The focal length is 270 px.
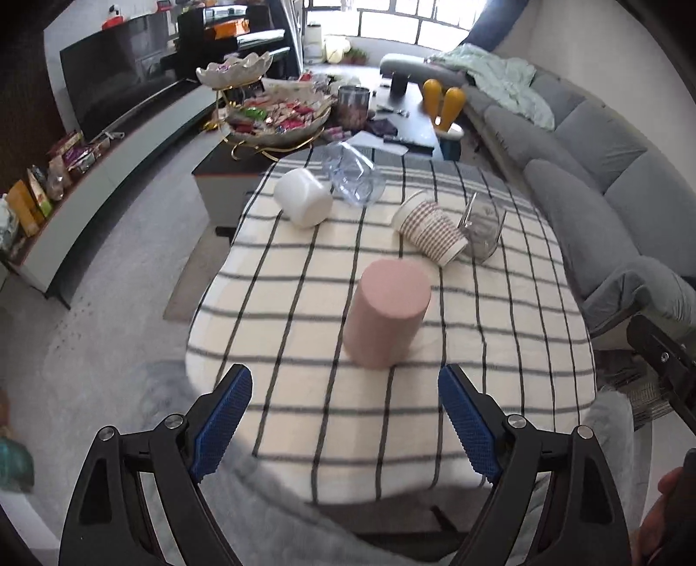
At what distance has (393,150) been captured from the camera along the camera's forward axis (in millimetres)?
672

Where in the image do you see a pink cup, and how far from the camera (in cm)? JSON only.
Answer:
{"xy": [387, 316], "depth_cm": 19.5}

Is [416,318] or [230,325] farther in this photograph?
[230,325]

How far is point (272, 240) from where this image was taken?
14.12 inches

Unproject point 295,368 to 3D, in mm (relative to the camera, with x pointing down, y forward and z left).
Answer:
(77, 273, 52)

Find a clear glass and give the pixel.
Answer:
(482, 226)

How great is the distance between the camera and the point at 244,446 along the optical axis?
0.23 metres

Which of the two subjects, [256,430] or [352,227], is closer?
[256,430]

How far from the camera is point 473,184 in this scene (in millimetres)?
468

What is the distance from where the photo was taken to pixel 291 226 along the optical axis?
0.37 metres

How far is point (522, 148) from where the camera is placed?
36.57 inches

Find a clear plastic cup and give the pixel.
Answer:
(354,172)

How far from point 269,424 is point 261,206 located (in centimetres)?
31.7

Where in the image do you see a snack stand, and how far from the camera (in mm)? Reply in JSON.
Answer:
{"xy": [269, 113], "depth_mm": 583}

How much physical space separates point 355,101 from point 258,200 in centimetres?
53.4

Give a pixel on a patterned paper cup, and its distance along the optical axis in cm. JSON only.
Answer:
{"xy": [431, 229], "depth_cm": 32.1}

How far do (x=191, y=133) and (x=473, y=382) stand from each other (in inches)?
90.83

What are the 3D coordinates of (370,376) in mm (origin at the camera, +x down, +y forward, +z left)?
(85, 273, -27)

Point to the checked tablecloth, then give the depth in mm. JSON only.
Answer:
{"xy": [304, 418], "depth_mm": 246}

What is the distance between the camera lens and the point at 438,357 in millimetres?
287

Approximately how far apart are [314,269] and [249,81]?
1.716 ft

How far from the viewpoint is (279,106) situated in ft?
2.01
